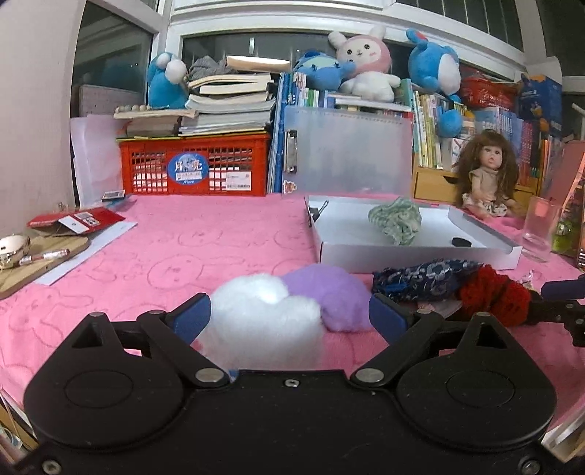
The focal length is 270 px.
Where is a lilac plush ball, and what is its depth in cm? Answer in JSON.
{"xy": [342, 296], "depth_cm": 19.6}
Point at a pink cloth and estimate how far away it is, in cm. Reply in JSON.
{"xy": [187, 244], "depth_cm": 34.3}
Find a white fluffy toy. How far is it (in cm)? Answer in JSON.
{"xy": [370, 83], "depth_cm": 64.1}
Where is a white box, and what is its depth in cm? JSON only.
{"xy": [346, 233], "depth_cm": 40.0}
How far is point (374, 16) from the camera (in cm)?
64.5
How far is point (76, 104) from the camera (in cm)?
40.7
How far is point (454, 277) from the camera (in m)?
0.195
